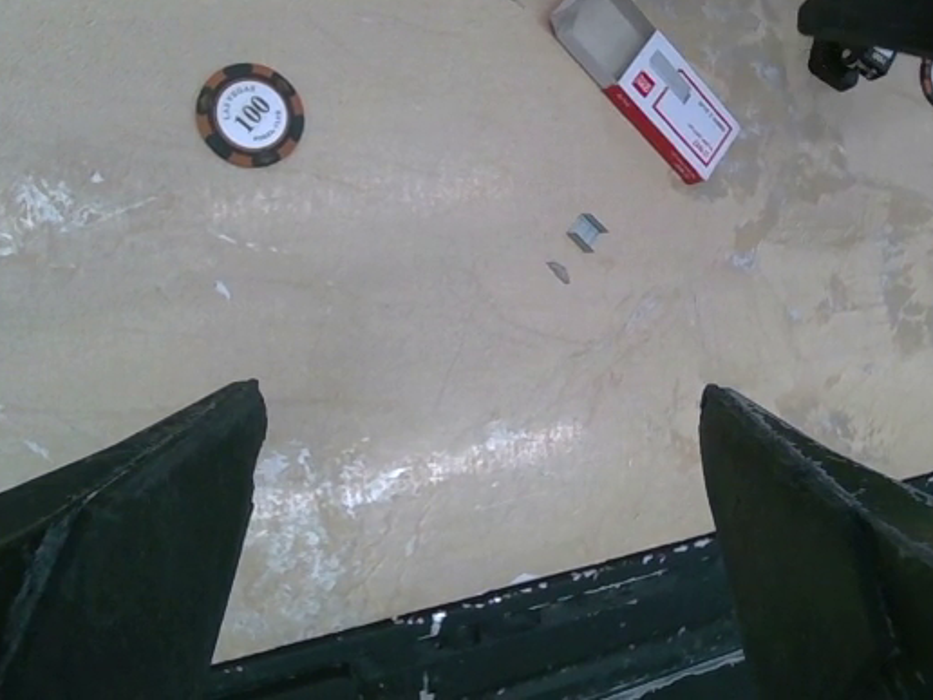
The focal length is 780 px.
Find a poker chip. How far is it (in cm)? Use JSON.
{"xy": [248, 98], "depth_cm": 29.8}
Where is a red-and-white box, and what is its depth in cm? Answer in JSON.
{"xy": [610, 38], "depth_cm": 36.5}
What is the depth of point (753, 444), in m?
0.12
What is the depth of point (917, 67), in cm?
47.5
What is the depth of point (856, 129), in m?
0.45
